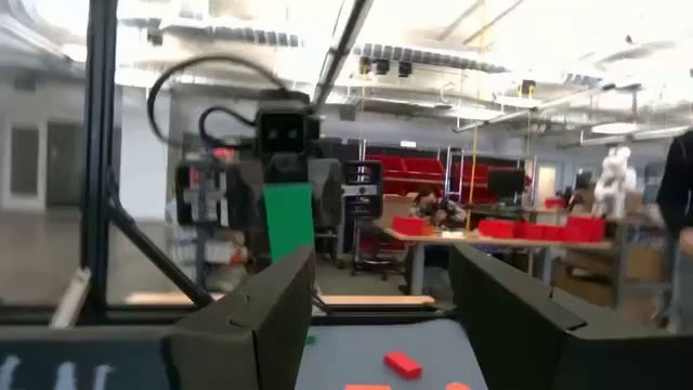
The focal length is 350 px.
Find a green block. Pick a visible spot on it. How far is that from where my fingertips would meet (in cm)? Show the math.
Where the fingertips would meet: at (382, 256), depth: about 10.9 cm
Green block: at (287, 196), depth: about 24.0 cm
Ahead = object depth - fingertip depth = 24.0 - 10.9 = 13.1 cm
Right of the fingertips: about -5.2 cm
Down from the fingertips: about -1.8 cm
Straight-line distance = sqrt(ahead^2 + right^2 + down^2) = sqrt(13.1^2 + (-5.2)^2 + (-1.8)^2) = 14.2 cm
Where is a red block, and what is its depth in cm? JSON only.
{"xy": [397, 361], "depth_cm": 54.7}
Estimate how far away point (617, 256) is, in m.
2.843
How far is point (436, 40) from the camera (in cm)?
408.6
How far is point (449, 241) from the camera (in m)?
2.450
